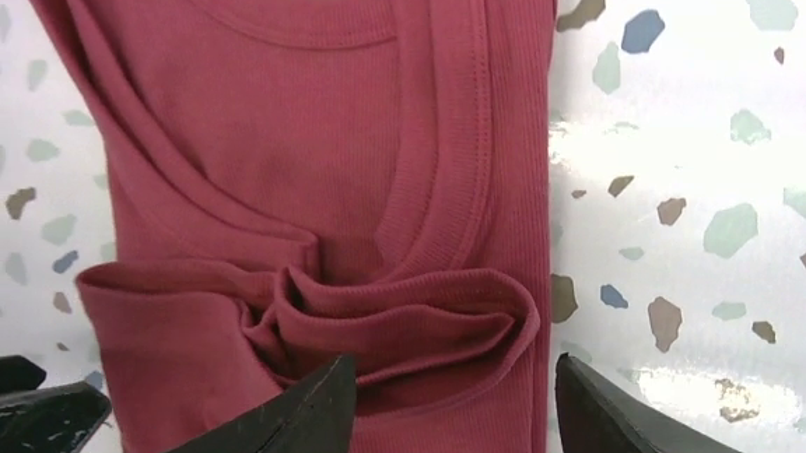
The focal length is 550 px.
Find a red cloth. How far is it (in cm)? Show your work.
Pixel: (328, 161)
Edges: (81, 295), (547, 295)
Apparent size = 547 − 81 = 466 px
Physical size ≈ 18.3 cm
Depth = focal length × physical size ÷ apparent size = 550 × 18.3 ÷ 466 = 21.6 cm
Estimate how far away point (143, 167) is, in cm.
22.0
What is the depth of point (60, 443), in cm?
16.1
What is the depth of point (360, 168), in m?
0.21
